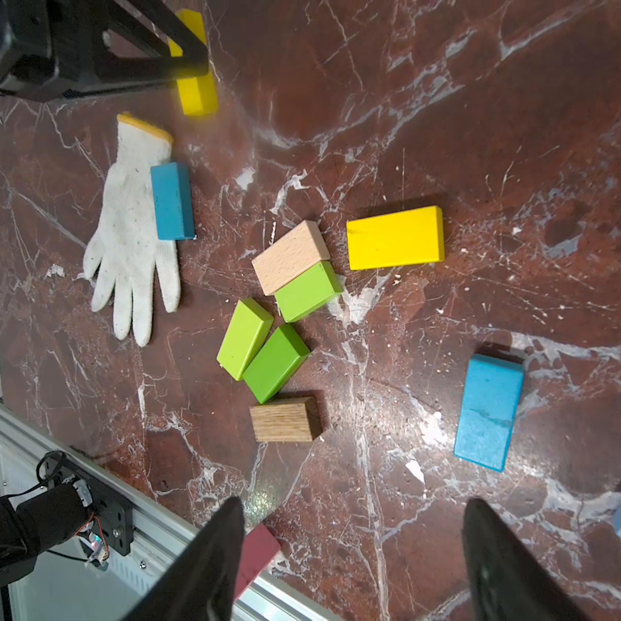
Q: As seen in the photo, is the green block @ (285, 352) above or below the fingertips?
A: above
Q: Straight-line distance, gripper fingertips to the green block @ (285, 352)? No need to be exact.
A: approx. 18 centimetres
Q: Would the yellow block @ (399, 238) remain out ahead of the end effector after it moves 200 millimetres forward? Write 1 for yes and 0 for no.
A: 0
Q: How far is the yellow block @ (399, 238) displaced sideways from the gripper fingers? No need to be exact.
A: right: 3 centimetres
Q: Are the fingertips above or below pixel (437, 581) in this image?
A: above
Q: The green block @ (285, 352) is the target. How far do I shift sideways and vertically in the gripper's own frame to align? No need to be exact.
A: left: 5 centimetres, down: 6 centimetres
